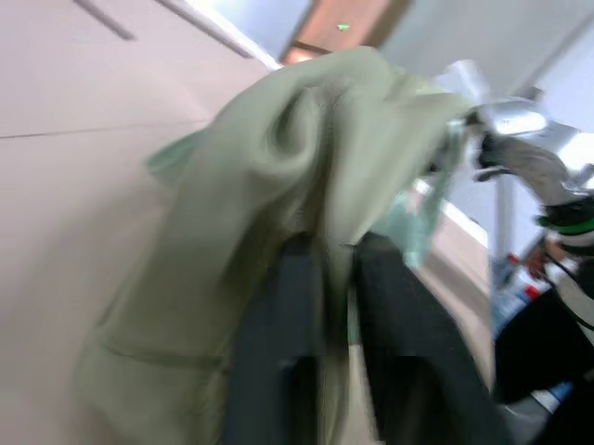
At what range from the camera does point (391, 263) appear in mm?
74

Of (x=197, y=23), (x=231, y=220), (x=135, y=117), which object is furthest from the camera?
(x=197, y=23)

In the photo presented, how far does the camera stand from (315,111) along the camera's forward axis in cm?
9.6

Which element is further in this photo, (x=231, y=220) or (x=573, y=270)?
(x=573, y=270)

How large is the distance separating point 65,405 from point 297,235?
128 mm

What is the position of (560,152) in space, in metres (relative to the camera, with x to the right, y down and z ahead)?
(0.232, -0.064, 0.322)

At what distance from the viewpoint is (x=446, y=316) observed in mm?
67

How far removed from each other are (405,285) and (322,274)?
0.057 ft

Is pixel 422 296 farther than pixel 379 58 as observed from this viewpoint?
No

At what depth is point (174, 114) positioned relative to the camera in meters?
0.367

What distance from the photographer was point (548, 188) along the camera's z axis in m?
0.346

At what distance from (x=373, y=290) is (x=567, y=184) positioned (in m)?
0.358

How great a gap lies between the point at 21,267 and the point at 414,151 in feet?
0.618

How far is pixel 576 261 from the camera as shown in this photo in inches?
15.37

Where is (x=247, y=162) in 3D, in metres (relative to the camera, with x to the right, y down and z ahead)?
(-0.012, -0.014, 0.084)

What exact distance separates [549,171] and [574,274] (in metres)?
0.150

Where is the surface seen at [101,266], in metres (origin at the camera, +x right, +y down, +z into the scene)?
(-0.110, 0.024, 0.202)

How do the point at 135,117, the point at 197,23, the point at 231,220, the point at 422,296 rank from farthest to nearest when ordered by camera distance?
the point at 197,23, the point at 135,117, the point at 231,220, the point at 422,296

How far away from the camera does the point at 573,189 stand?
0.336 m

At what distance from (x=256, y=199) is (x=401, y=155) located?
0.141 ft

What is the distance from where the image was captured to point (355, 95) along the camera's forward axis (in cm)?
10.4

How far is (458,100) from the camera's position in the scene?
13.9 centimetres

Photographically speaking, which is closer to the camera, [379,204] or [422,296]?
[422,296]
